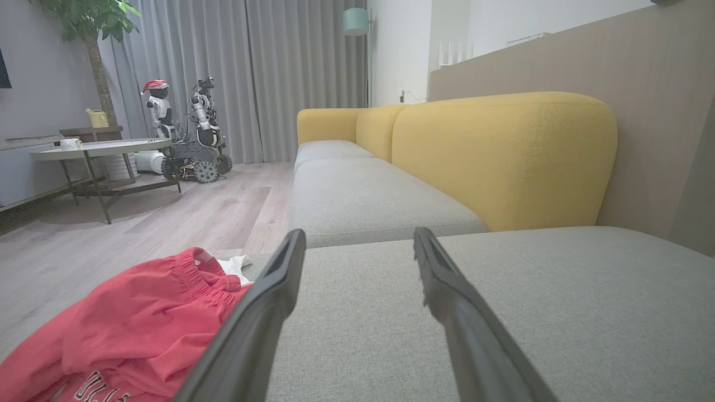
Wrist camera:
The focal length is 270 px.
Camera distance of the point at [257, 143]? Tell me briefly.

About 143.4 in from the camera.

Camera distance of the point at [357, 259]? Tell me briefly.

About 19.0 in from the camera.

Camera distance of the point at [573, 223]? Tell me briefly.

About 30.0 in from the camera.

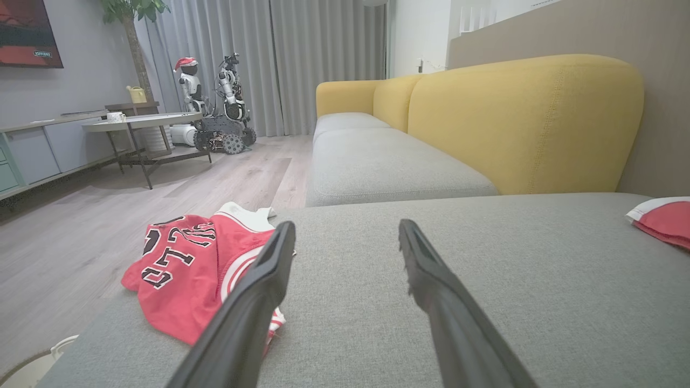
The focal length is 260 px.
Camera distance of the point at [429, 82]? Tell me briefly.

About 54.7 in from the camera.

Camera distance of the point at [59, 98]? Tell me briefly.

About 79.7 in from the camera.

Camera distance of the point at [173, 48]? Tell me briefly.

About 129.5 in from the camera.

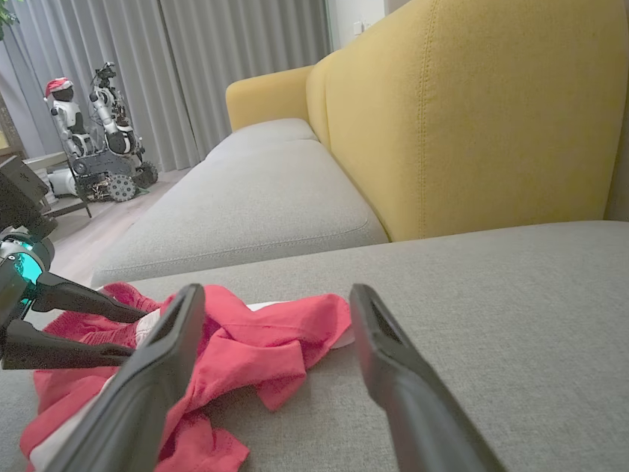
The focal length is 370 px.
Camera distance of the point at [378, 457]? Tell me briefly.

About 7.7 in from the camera.

Camera distance of the point at [545, 361]? Tell me briefly.

About 9.8 in from the camera.

Camera distance of the point at [80, 161]? Tell me briefly.

About 113.4 in from the camera.

